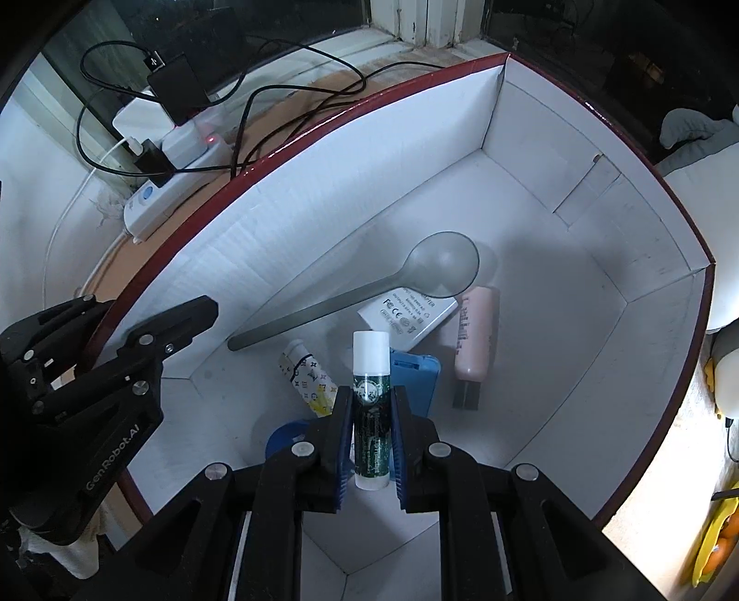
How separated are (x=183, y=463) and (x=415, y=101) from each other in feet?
0.72

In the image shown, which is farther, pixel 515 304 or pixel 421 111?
pixel 515 304

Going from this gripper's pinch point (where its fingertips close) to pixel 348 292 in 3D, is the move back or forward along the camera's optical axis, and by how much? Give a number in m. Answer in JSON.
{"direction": "forward", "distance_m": 0.048}

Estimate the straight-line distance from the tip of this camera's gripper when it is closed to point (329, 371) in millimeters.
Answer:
48

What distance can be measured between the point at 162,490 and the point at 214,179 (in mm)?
249

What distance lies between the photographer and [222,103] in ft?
0.59

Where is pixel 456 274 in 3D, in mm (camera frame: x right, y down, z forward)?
(43, -23, 137)

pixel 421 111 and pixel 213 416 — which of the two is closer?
pixel 421 111

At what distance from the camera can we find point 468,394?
0.15m

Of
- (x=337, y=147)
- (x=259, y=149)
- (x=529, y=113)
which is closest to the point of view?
(x=337, y=147)

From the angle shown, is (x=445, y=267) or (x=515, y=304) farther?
(x=515, y=304)

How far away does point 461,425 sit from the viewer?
0.16 m

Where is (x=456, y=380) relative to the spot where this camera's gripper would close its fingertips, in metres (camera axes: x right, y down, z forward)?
(0.048, -0.003, 0.025)

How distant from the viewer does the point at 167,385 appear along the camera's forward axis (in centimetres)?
14.5

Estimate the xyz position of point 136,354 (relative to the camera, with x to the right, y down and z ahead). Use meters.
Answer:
(-0.096, 0.014, 0.087)

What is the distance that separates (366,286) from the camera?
177 millimetres

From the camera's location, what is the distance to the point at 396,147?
135 mm

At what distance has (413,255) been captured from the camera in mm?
148

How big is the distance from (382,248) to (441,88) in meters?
0.11

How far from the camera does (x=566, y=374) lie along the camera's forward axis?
159 mm

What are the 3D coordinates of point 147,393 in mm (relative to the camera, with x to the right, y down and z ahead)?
(-81, 26, 78)

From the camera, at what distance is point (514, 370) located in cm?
16.3

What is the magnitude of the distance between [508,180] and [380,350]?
0.18 meters

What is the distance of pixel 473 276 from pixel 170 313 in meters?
0.15

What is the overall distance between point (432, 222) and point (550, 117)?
0.12m

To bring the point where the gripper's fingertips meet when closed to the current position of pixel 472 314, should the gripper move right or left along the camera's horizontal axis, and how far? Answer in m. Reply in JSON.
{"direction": "right", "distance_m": 0.056}

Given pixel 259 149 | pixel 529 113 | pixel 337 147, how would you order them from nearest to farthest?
pixel 337 147, pixel 529 113, pixel 259 149
